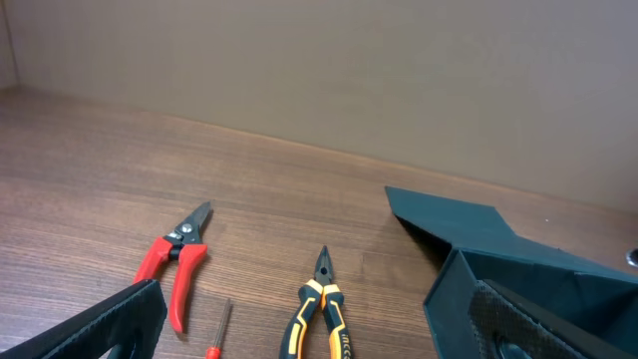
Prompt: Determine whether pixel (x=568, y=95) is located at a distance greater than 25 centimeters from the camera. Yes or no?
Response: Yes

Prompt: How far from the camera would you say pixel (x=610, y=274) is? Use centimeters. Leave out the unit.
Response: 30.7

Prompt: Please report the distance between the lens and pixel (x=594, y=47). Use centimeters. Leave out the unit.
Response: 52.5

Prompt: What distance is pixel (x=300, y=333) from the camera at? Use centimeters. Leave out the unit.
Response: 25.4

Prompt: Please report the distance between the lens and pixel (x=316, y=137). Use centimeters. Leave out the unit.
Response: 62.3

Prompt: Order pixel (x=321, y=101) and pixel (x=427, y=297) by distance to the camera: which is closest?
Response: pixel (x=427, y=297)

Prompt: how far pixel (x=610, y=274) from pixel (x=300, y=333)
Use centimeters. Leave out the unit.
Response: 30.1

